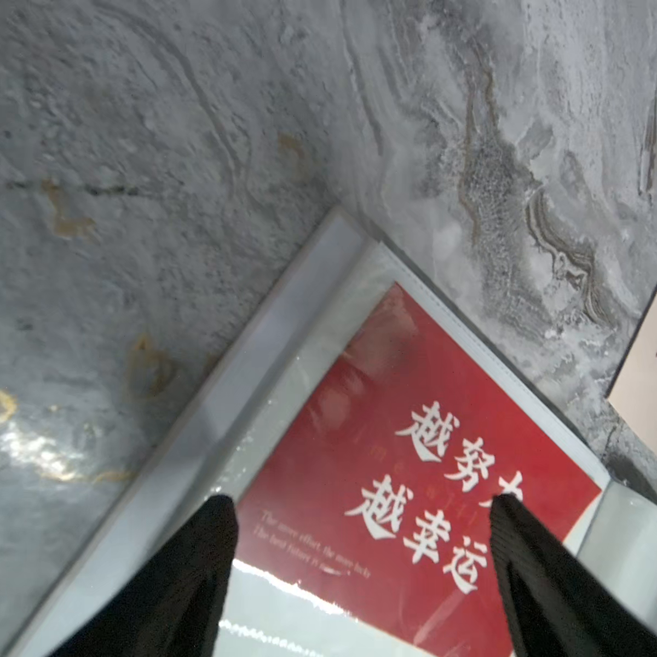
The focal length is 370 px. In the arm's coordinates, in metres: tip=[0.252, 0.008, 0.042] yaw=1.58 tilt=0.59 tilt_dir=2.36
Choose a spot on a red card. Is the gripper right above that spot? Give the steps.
Red card: at (408, 439)
Where the gripper would land: (330, 471)
Gap right in the picture ≈ 0.029 m
Gap up in the picture ≈ 0.005 m
Picture right, in the arm's axes = (cos(yaw), sin(yaw)) = (cos(1.58), sin(1.58)) = (-0.009, 1.000)
Picture up, in the arm's axes = (-sin(yaw), cos(yaw)) = (-1.000, -0.009)
Move = gap right × picture right + gap up × picture up = 0.029 × (-0.009, 1.000) + 0.005 × (-1.000, -0.009) = (-0.005, 0.029) m
Goal = tip + move = (0.252, 0.008) + (-0.005, 0.029) = (0.247, 0.037) m
Length of the move = √((-0.005)² + 0.029²) = 0.029 m
Lined up (within 0.02 m)? 0.029 ≥ 0.02, so no
